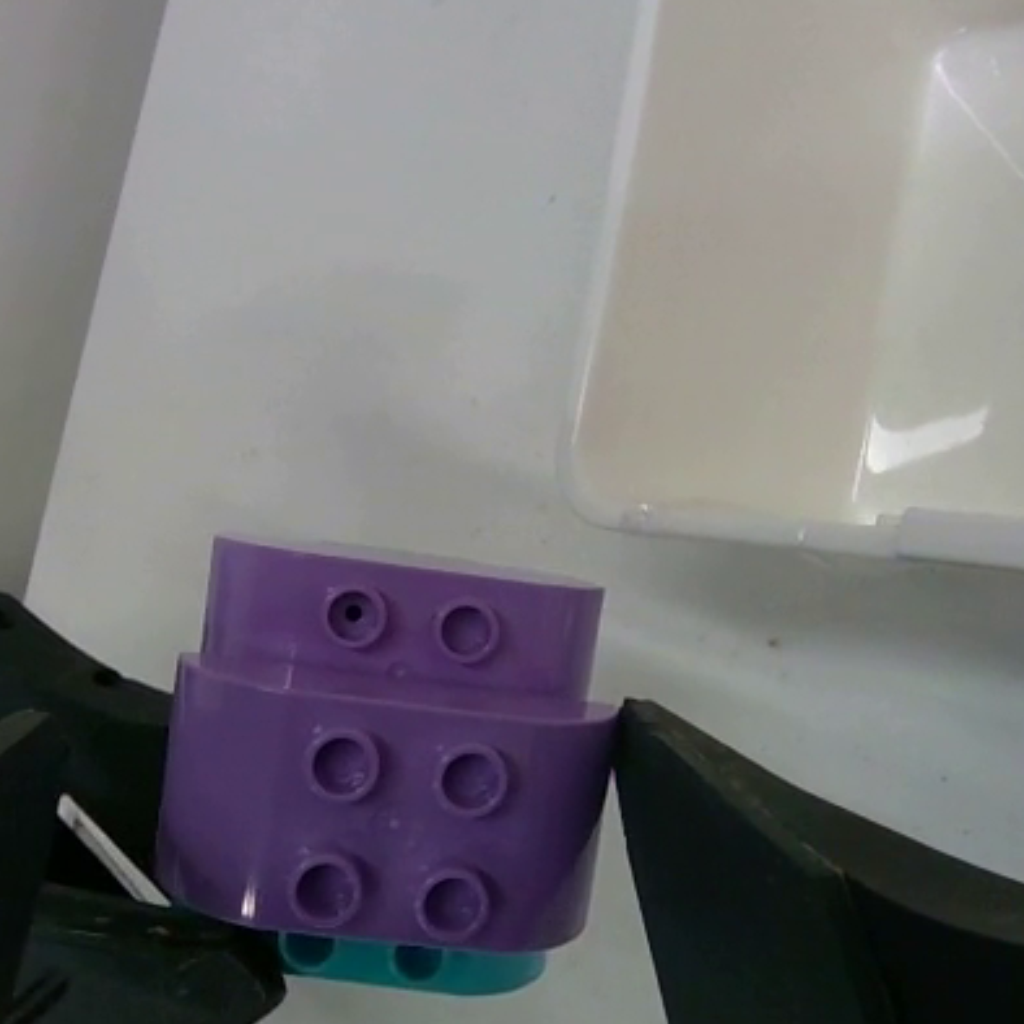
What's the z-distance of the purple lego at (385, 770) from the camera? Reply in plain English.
Relative to the camera, the purple lego at (385, 770) sits at a depth of 133 millimetres.
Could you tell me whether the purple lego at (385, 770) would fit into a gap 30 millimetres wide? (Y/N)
N.
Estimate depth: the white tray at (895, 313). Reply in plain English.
The z-distance from the camera to the white tray at (895, 313) is 241 millimetres.
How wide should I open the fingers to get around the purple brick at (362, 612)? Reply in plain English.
To fit around the purple brick at (362, 612), the fingers should spread 17 millimetres.
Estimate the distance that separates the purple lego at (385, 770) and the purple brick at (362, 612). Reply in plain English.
The purple brick at (362, 612) lies at a distance from the purple lego at (385, 770) of about 22 millimetres.
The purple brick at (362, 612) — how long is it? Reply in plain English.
Based on the photo, the length of the purple brick at (362, 612) is estimated at 54 millimetres.
